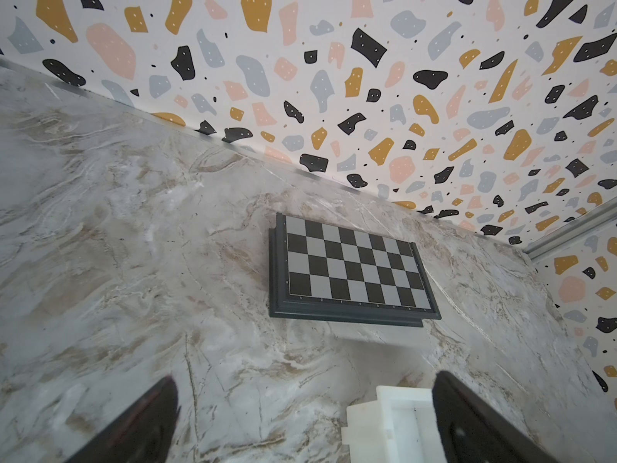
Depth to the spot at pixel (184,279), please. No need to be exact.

approx. 29 centimeters

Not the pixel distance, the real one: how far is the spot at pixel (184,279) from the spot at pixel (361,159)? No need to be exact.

approx. 38 centimeters

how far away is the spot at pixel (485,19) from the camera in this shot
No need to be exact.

approx. 35 centimeters

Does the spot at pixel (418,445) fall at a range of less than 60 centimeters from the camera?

yes

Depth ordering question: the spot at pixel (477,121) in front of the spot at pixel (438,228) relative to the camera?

yes

